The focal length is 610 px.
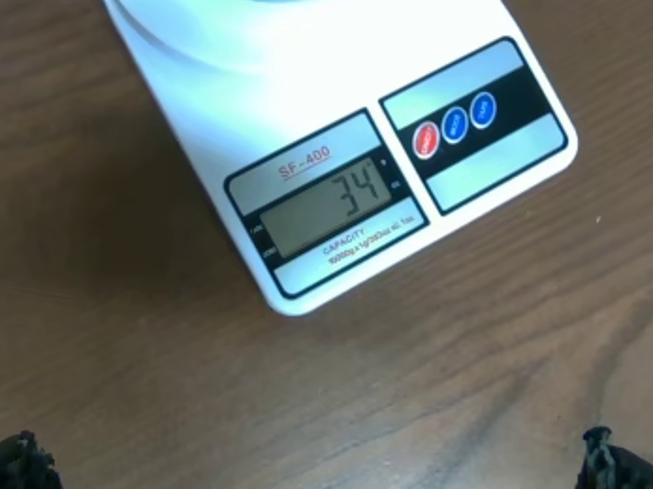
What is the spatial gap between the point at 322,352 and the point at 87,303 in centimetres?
9.9

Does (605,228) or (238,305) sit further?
(605,228)

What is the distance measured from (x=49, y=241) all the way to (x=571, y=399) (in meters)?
0.229

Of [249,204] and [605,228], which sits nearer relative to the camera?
[249,204]

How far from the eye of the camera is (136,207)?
0.853 feet

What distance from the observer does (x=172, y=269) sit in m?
0.256

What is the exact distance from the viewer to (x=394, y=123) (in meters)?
0.256

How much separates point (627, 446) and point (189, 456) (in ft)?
0.598

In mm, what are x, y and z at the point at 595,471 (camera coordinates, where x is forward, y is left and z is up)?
(98, -44, -37)

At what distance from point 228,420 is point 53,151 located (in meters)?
0.137

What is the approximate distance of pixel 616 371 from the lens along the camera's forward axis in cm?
26.1

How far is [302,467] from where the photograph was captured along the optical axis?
0.243 meters

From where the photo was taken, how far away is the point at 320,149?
9.84 inches

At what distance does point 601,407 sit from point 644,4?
0.642 ft

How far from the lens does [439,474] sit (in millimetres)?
246

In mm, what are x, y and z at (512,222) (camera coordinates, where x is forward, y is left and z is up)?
(272, -82, 9)

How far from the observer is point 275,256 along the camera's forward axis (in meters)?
0.242

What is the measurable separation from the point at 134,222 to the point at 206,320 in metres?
0.052

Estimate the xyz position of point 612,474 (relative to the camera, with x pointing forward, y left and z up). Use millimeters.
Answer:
(95, -45, -36)

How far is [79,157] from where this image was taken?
263 mm
